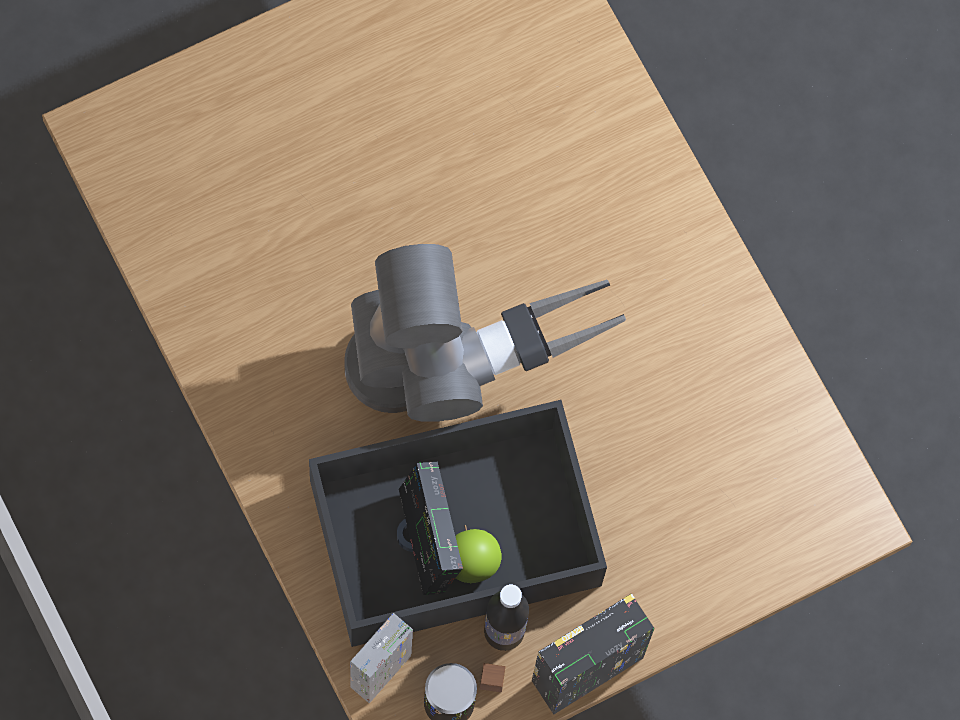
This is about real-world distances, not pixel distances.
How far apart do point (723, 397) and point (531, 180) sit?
0.448 meters

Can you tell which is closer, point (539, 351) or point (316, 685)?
point (539, 351)

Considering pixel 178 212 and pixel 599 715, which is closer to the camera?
pixel 178 212

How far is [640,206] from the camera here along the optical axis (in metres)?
5.247

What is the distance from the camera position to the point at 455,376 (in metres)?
4.925

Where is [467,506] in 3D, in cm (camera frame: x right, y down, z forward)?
(-1.9, 21.7, 509.6)

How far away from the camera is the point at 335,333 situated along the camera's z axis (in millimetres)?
5171

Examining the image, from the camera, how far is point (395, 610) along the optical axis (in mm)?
5046

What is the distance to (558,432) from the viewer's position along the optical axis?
5.072 m

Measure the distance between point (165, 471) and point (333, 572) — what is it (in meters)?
0.845

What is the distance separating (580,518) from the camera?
5.051 metres

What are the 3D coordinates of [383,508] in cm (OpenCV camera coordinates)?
(-14.3, 22.0, 509.0)

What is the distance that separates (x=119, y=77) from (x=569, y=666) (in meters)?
1.694

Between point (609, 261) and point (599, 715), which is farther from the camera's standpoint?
point (599, 715)

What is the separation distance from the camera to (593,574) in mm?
4978

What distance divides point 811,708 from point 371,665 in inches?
45.30

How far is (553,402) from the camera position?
5.025 m

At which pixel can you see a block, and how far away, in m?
(492, 677), 4.983 m
